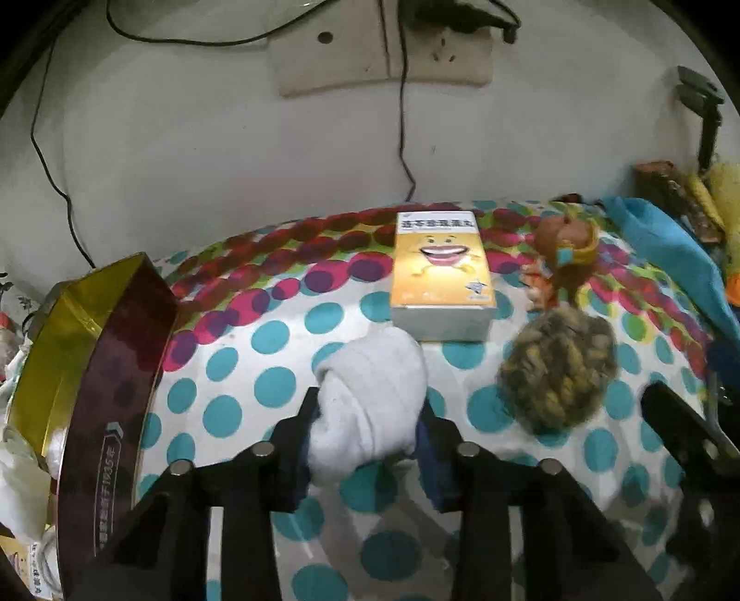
**In the actual world, pixel x=290, y=430 is how far from pixel x=337, y=503 in mm?**
~45 mm

**Say whether pixel x=213, y=182 sits closer to the lens than pixel x=595, y=330 does. True or false?**
false

**Hey, which is nearer the camera, pixel x=355, y=407 or pixel x=537, y=184?**
pixel x=355, y=407

**Pixel x=290, y=430 — depth in mm?**
~88 mm

**what is distance of pixel x=444, y=440 to the camera
(in mm)**
~85 mm

**How far does the camera sit from pixel x=337, y=503 in mm?**
~102 mm

